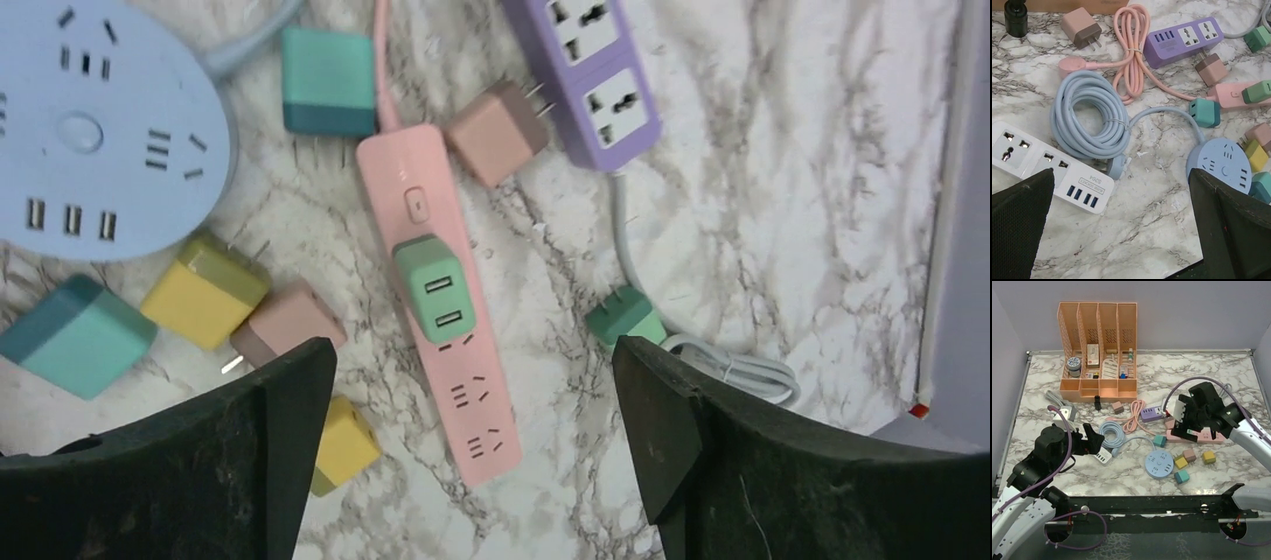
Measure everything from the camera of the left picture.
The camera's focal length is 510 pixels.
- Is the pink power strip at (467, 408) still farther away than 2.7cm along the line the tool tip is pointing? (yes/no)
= yes
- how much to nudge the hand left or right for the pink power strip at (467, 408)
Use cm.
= 1.2 to the left
